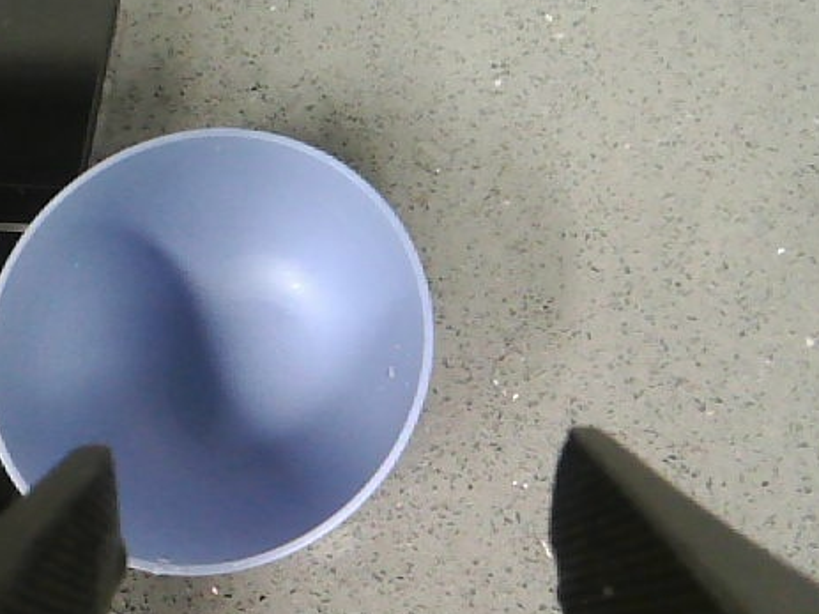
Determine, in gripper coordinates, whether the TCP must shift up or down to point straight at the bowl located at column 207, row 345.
Down.
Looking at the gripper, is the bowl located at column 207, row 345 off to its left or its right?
Left!
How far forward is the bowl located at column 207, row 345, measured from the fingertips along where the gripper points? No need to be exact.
21 cm.
